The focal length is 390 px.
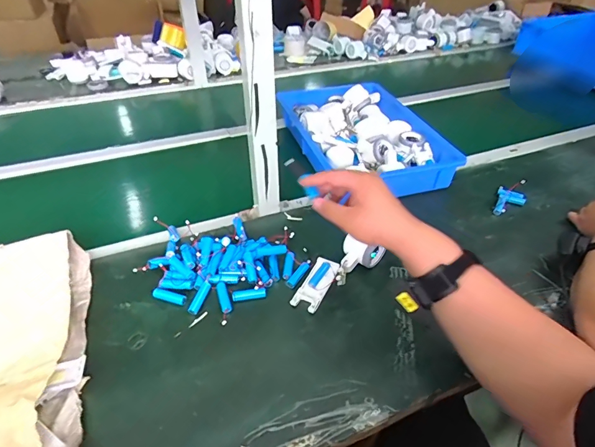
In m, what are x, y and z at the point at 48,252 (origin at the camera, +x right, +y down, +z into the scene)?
(-0.341, 0.040, 0.550)

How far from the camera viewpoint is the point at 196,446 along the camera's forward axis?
1.452 feet

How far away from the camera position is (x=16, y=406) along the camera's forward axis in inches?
16.53

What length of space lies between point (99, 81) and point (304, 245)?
36.77 inches

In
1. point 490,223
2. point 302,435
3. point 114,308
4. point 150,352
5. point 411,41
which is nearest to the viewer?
point 302,435

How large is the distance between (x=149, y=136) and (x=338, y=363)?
1008 mm

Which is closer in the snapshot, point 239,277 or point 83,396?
point 83,396

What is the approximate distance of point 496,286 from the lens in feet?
1.460

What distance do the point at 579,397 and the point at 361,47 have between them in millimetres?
1257

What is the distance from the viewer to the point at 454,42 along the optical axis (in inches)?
59.26

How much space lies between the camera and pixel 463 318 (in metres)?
0.444

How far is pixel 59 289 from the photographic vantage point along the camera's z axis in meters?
0.535

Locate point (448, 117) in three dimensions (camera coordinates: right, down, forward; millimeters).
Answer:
(568, -395, 1430)

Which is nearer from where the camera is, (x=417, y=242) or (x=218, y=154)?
(x=417, y=242)

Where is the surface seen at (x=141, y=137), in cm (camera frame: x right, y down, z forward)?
(-48.8, -27.0, 124.4)

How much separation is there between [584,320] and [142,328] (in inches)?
24.52

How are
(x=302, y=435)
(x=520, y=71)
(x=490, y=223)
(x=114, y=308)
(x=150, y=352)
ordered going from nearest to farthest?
(x=302, y=435) < (x=150, y=352) < (x=114, y=308) < (x=490, y=223) < (x=520, y=71)

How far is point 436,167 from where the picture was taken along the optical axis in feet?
2.411

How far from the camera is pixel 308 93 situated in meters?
1.015

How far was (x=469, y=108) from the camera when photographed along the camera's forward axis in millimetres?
1315

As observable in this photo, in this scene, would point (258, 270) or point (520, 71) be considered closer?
point (258, 270)

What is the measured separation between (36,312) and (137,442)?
211 mm

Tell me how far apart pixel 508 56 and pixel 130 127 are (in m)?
1.410
